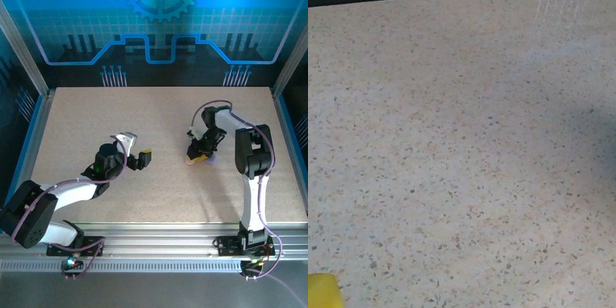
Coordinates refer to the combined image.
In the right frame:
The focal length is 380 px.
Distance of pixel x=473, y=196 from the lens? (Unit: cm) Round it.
29 cm
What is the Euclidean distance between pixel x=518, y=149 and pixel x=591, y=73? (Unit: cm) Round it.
17 cm
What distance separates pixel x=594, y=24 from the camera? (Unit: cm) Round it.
52 cm
